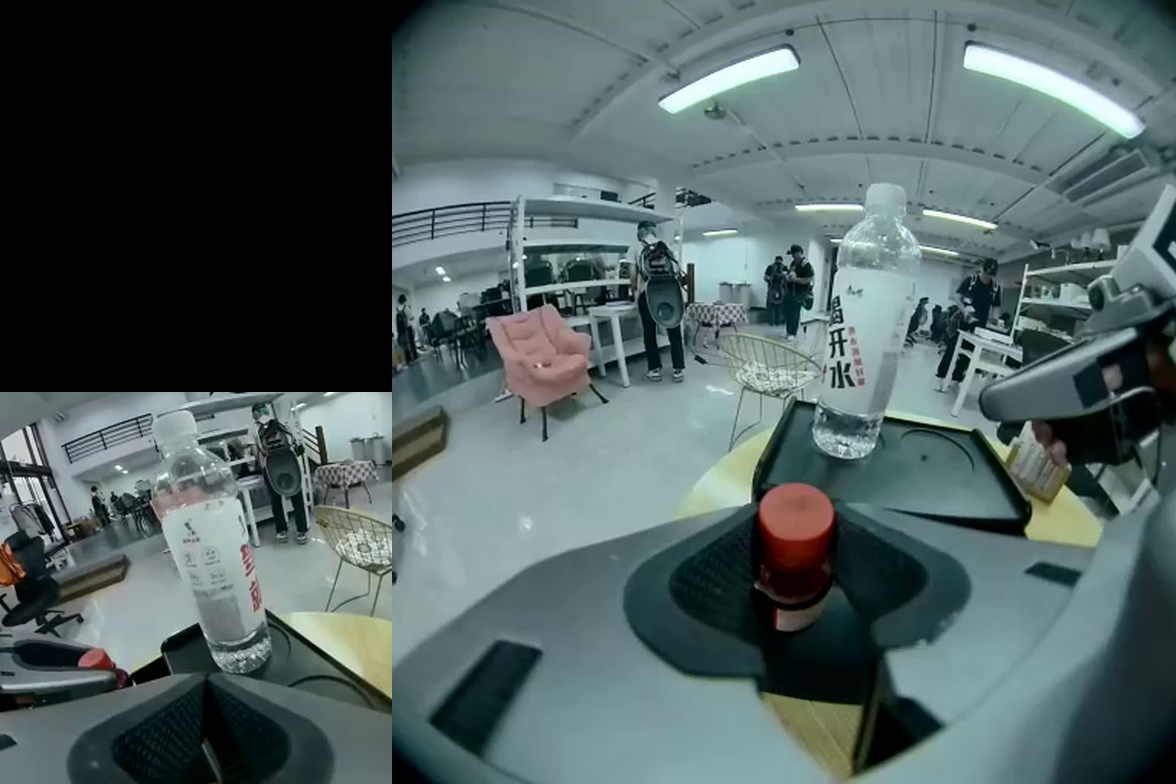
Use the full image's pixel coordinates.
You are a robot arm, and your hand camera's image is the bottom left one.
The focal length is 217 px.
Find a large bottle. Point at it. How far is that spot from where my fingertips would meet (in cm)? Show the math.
Where the fingertips would meet: pixel (192, 672), depth ≈ 10.7 cm
Large bottle: pixel (212, 558), depth ≈ 15.1 cm
Ahead = object depth − fingertip depth = 15.1 − 10.7 = 4.4 cm
Right of the fingertips ≈ 1.2 cm
Down from the fingertips ≈ -6.1 cm
Distance = √(ahead² + right² + down²) = √(4.4² + 1.2² + (-6.1)²) = 7.6 cm
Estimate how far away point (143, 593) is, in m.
2.382
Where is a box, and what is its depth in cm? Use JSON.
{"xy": [328, 667], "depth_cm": 17.7}
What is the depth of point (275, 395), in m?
2.605
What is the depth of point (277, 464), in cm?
201.4
